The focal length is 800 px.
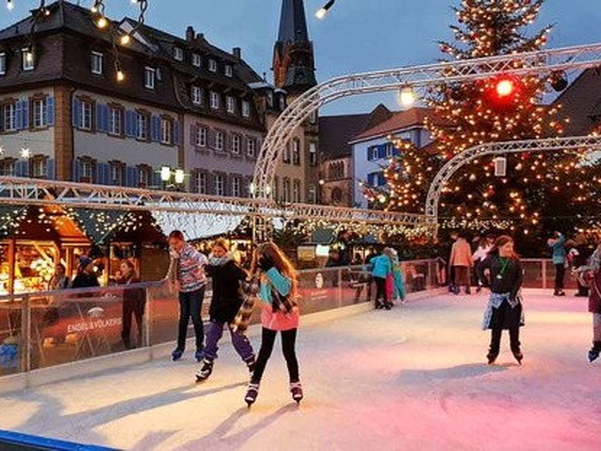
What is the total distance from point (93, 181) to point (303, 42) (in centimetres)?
3461

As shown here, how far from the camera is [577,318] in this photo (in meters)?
15.7

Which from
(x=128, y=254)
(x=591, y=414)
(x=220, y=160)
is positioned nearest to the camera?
(x=591, y=414)

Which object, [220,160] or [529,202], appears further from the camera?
[220,160]

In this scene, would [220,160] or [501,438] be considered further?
[220,160]

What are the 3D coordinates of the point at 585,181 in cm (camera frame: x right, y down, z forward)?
(935, -143, 2708)

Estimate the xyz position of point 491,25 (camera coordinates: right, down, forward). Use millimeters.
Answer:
(6309, -6616, 27069)

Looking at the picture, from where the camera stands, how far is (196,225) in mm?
19129

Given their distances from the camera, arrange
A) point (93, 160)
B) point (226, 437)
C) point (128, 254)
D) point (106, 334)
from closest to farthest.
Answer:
point (226, 437), point (106, 334), point (128, 254), point (93, 160)

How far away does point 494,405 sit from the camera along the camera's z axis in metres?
7.53

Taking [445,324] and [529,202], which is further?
[529,202]

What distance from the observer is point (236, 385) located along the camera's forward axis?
8.43m

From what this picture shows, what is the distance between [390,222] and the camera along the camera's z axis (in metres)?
24.1

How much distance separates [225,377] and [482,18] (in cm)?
2096

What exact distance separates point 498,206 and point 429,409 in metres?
20.7

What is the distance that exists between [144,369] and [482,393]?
3.99 metres

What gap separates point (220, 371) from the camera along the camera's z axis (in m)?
9.30

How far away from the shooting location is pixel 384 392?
26.7 ft

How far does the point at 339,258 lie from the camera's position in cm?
2054

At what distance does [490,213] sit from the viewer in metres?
26.3

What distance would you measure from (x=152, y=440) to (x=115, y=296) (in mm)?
4129

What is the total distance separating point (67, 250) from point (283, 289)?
16.4m

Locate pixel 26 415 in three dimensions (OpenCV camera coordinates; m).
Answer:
(-2.40, 1.66, 6.91)
